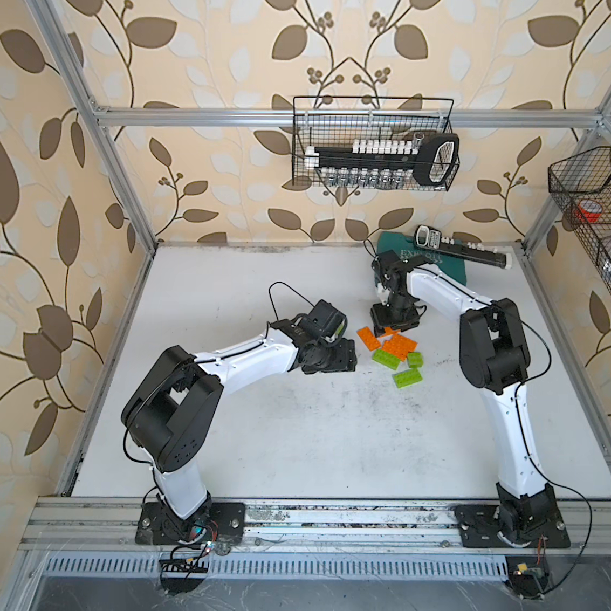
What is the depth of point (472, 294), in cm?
67.1
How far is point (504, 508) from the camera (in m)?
0.67
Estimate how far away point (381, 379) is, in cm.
94.9
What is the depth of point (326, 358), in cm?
77.7
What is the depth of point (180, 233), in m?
1.25
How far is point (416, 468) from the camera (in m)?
0.83
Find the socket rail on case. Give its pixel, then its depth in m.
(425, 237), 1.161 m
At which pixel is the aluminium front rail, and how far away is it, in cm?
(397, 527), 76.4 cm
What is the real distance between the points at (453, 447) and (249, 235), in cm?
81.0
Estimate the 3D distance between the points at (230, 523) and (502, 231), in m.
1.07
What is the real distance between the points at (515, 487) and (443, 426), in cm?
24.1
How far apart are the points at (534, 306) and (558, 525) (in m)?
0.54
